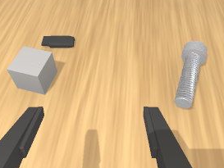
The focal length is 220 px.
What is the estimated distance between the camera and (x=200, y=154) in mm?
189

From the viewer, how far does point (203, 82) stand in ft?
0.758

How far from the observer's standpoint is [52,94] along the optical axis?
21.8 centimetres

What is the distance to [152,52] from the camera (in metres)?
0.254

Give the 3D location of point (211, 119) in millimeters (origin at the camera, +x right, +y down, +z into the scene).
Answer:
(92, 33, 207)

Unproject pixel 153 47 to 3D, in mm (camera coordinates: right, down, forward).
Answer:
(49, -45, 259)

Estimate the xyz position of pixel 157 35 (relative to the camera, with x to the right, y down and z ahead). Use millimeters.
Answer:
(58, -61, 270)

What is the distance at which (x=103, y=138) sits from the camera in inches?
7.65

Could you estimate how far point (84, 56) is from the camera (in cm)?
24.8

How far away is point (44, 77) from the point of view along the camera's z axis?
0.680ft

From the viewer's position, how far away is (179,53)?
0.832 feet

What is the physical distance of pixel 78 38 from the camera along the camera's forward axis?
0.869 ft
